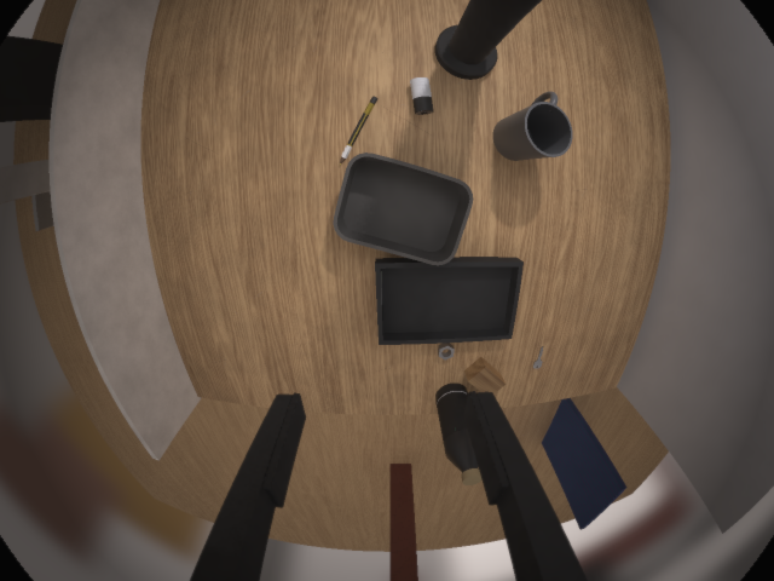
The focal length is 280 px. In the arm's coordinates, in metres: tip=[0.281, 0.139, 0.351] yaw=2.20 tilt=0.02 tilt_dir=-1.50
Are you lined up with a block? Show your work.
Block: pixel (484, 377)
Spot straight below the gripper: (388, 230)
Error right in the picture ≈ 0.170 m
Error up in the picture ≈ -0.245 m
Picture right, in the arm's axes = (cos(yaw), sin(yaw)) = (cos(2.20), sin(2.20)) = (-0.589, 0.808)
Picture up, in the arm's axes = (-sin(yaw), cos(yaw)) = (-0.808, -0.589)
Move = error right × picture right + error up × picture up = 0.170 × (-0.589, 0.808) + (-0.245) × (-0.808, -0.589) = (0.098, 0.282) m
Target = tip + move = (0.281, 0.139) + (0.098, 0.282) = (0.379, 0.421) m
Distance to move = √(0.098² + 0.282²) = 0.299 m
Lined up (within 0.02 m)? 0.299 ≥ 0.02, so no
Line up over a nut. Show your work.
Nut: pixel (448, 354)
Spot straight below the gripper: (388, 230)
Error right in the picture ≈ 0.104 m
Error up in the picture ≈ -0.209 m
Picture right, in the arm's axes = (cos(yaw), sin(yaw)) = (cos(2.20), sin(2.20)) = (-0.589, 0.808)
Picture up, in the arm's axes = (-sin(yaw), cos(yaw)) = (-0.808, -0.589)
Move = error right × picture right + error up × picture up = 0.104 × (-0.589, 0.808) + (-0.209) × (-0.808, -0.589) = (0.108, 0.207) m
Target = tip + move = (0.281, 0.139) + (0.108, 0.207) = (0.389, 0.346) m
Distance to move = √(0.108² + 0.207²) = 0.233 m
Lined up before moving (within 0.02 m)? 0.233 ≥ 0.02, so no
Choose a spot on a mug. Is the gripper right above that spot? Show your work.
Mug: pixel (541, 128)
Spot straight below the gripper: (388, 230)
Error right in the picture ≈ 0.212 m
Error up in the picture ≈ 0.161 m
Picture right, in the arm's axes = (cos(yaw), sin(yaw)) = (cos(2.20), sin(2.20)) = (-0.589, 0.808)
Picture up, in the arm's axes = (-sin(yaw), cos(yaw)) = (-0.808, -0.589)
Move = error right × picture right + error up × picture up = 0.212 × (-0.589, 0.808) + 0.161 × (-0.808, -0.589) = (-0.255, 0.076) m
Target = tip + move = (0.281, 0.139) + (-0.255, 0.076) = (0.026, 0.215) m
Distance to move = √((-0.255)² + 0.076²) = 0.266 m
Lined up (within 0.02 m)? 0.266 ≥ 0.02, so no
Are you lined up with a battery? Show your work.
Battery: pixel (421, 96)
Spot straight below the gripper: (388, 230)
Error right in the picture ≈ 0.045 m
Error up in the picture ≈ 0.189 m
Picture right, in the arm's axes = (cos(yaw), sin(yaw)) = (cos(2.20), sin(2.20)) = (-0.589, 0.808)
Picture up, in the arm's axes = (-sin(yaw), cos(yaw)) = (-0.808, -0.589)
Move = error right × picture right + error up × picture up = 0.045 × (-0.589, 0.808) + 0.189 × (-0.808, -0.589) = (-0.179, -0.075) m
Target = tip + move = (0.281, 0.139) + (-0.179, -0.075) = (0.102, 0.064) m
Distance to move = √((-0.179)² + (-0.075)²) = 0.194 m
Lined up (within 0.02 m)? 0.194 ≥ 0.02, so no
